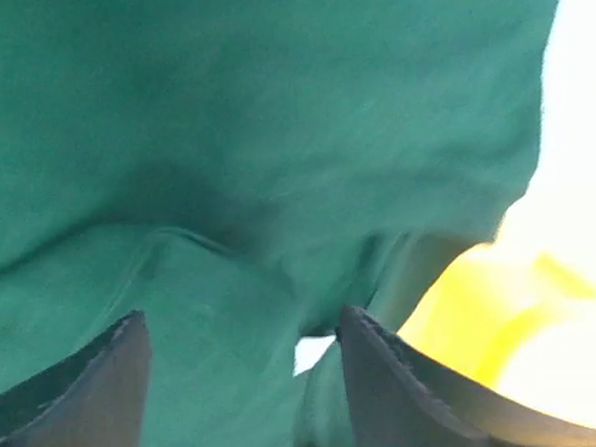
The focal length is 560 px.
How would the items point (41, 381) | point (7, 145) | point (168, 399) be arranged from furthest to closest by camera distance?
1. point (168, 399)
2. point (7, 145)
3. point (41, 381)

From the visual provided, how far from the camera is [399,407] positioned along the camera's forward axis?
9.1 cm

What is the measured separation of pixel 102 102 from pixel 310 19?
0.072 metres

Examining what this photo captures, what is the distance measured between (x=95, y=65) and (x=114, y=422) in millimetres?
113

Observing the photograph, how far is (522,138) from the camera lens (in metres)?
0.238

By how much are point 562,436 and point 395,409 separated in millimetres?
33

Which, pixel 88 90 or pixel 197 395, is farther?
pixel 197 395

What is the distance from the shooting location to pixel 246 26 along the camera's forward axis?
17.9cm

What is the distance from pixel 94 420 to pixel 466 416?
0.200 feet

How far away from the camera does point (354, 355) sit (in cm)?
12.9

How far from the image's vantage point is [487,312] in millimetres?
222

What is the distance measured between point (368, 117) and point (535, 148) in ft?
0.275

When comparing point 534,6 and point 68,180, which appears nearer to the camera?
point 68,180

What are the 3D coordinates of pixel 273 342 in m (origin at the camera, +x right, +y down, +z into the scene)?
(-0.010, 0.047, 0.216)

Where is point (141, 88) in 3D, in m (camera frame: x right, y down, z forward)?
(-0.051, -0.044, 0.178)

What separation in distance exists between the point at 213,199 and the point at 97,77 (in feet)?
0.187

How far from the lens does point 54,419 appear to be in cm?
7.5

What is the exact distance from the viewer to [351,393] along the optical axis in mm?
132

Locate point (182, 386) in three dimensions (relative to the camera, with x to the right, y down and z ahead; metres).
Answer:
(-0.044, 0.062, 0.207)

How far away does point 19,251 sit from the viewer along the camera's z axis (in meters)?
0.180

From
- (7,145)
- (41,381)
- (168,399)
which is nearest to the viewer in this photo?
(41,381)

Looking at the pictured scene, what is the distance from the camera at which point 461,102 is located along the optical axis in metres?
0.218
